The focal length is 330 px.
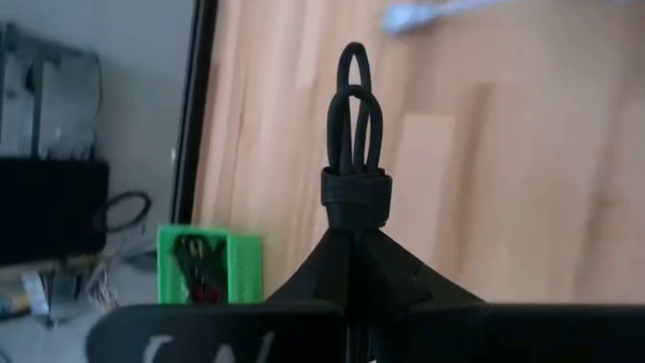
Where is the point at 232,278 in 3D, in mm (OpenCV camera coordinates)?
(-87, 88, 304)

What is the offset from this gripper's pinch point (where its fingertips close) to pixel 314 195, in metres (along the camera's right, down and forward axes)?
(-0.020, -0.009, 0.211)

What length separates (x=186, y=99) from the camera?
0.398 m

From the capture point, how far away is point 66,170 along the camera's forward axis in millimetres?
1942

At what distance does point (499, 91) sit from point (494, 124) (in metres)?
0.025

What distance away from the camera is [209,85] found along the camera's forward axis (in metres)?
0.401

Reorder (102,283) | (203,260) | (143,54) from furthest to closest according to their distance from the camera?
(102,283) → (143,54) → (203,260)

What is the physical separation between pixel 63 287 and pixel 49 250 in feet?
2.164

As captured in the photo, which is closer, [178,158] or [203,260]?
[203,260]

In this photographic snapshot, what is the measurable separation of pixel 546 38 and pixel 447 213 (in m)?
0.141

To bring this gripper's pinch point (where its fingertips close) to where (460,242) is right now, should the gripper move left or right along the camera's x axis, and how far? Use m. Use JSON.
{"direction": "right", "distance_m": 0.095}

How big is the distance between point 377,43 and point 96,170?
7.736 ft

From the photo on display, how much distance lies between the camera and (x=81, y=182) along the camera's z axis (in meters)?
2.008

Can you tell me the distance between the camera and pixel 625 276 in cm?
20.3

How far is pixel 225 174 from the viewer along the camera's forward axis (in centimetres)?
38.4

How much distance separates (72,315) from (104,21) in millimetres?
2115

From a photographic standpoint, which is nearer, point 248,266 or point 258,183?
point 248,266

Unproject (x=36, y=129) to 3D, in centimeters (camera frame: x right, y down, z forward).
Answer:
(-213.3, -40.5, 238.6)

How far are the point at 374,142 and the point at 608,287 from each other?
0.209m

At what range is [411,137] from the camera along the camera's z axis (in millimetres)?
273

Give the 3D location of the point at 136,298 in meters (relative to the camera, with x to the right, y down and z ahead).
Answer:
(-1.148, 0.696, 1.967)

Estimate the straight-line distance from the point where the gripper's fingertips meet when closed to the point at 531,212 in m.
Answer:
0.181

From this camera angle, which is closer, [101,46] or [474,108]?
[474,108]

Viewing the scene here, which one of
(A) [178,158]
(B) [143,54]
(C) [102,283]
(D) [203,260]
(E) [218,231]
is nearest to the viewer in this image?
(E) [218,231]

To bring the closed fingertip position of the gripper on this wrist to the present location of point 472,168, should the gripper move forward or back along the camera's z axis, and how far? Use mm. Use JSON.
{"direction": "forward", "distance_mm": 140}

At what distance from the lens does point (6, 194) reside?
5.590 ft

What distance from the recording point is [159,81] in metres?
1.890
